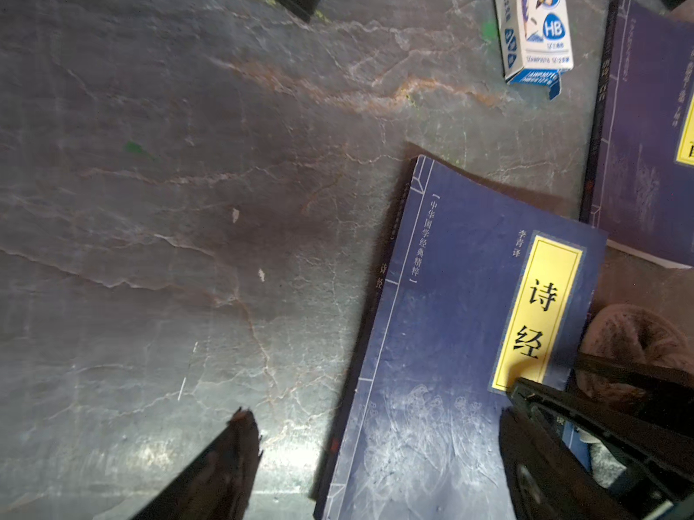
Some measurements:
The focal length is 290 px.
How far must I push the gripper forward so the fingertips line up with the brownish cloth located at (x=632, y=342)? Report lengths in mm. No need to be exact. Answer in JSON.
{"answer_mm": 106}
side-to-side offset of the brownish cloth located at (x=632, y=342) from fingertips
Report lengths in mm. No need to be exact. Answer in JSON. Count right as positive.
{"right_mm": 189}
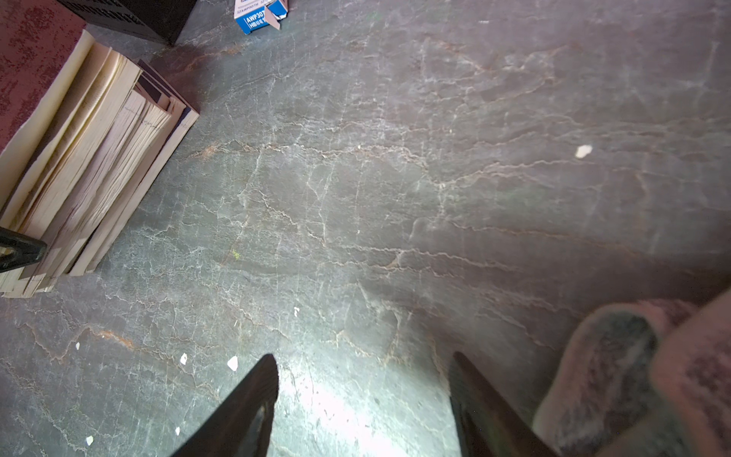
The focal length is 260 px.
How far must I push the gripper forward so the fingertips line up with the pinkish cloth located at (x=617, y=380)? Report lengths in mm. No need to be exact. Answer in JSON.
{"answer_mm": 8}
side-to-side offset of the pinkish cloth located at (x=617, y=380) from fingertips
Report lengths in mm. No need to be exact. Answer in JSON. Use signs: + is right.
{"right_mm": 108}
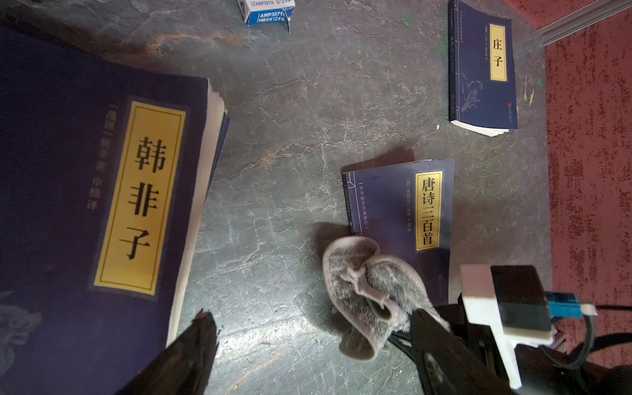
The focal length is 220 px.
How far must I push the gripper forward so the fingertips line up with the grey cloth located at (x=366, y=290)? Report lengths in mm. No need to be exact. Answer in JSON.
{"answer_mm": 80}
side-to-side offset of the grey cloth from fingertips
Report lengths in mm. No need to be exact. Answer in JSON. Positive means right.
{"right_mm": 48}
